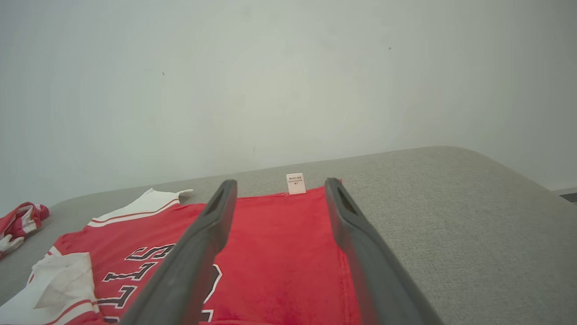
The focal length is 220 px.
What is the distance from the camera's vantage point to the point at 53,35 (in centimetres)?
54.0

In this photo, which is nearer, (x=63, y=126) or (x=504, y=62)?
(x=504, y=62)

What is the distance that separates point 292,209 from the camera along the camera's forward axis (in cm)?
31.8

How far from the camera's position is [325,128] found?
59.6 centimetres

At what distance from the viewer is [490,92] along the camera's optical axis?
20.94 inches

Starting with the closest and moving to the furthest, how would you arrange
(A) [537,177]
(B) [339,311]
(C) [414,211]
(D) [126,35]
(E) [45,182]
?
(B) [339,311]
(C) [414,211]
(D) [126,35]
(A) [537,177]
(E) [45,182]

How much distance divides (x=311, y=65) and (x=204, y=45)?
10.37 inches

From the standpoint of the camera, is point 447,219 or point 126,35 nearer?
point 447,219

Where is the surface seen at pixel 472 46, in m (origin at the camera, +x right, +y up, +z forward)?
(0.426, 0.310, 0.495)

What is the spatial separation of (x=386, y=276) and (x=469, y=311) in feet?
0.590

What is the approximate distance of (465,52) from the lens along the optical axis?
0.501m

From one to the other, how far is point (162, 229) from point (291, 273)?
218 mm

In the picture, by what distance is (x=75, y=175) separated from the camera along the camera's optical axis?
71.4 cm

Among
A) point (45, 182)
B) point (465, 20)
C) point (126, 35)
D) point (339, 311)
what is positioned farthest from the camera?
point (45, 182)

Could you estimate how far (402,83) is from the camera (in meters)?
0.537

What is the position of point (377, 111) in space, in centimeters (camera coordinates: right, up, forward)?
(22.7, 17.6, 56.8)

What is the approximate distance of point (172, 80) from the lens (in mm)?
569

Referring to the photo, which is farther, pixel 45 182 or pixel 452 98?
pixel 45 182

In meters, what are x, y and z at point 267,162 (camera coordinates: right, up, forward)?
(-0.065, 0.050, 0.647)

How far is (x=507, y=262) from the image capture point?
199mm

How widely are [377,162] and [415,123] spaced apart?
0.832ft

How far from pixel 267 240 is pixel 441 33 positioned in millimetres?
595

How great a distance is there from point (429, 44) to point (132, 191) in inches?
30.36
